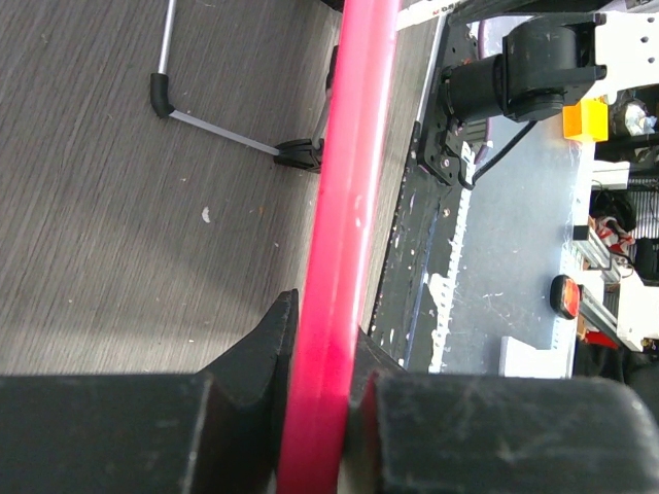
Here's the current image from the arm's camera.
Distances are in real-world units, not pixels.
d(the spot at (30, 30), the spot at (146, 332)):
17.3 cm.
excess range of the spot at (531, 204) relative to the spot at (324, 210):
63.3 cm.
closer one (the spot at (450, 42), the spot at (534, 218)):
The spot at (450, 42).
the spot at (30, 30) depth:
22.0 cm.
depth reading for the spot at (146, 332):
26.2 cm.
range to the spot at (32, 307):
22.0 cm.
